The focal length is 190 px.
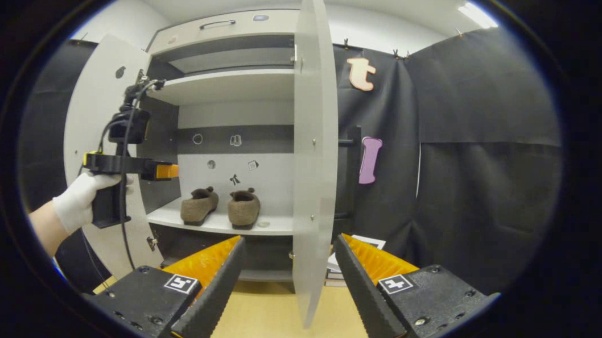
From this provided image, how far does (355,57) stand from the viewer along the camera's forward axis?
3.053ft

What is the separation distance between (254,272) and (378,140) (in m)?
0.979

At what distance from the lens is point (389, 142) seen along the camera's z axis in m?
1.004

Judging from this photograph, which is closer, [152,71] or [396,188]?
[152,71]

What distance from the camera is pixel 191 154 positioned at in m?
0.658

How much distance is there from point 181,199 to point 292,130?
56.1 cm

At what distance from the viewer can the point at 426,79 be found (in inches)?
30.54

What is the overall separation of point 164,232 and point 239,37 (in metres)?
0.770

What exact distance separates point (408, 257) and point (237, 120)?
4.885 feet

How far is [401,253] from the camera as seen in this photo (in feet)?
3.613

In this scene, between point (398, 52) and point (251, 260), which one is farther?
point (398, 52)

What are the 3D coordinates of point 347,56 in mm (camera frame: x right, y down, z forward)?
(318, -818, 930)

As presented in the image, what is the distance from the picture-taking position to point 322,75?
0.518ft

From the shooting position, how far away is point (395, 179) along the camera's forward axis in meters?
1.031

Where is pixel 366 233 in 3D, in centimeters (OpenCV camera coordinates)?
(43.9, 48.2, 108.6)

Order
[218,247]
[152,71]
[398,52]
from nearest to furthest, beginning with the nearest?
[218,247]
[152,71]
[398,52]

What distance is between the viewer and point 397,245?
1.094 metres

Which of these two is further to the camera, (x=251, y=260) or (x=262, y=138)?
(x=262, y=138)

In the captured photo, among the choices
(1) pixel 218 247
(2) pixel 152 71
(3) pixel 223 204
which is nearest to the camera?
(1) pixel 218 247

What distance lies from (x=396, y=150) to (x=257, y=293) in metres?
1.101

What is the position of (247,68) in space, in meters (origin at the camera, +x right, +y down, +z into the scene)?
(-0.214, -0.473, 0.619)

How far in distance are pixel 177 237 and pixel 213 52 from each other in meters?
0.807

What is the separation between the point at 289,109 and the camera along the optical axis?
0.677 meters
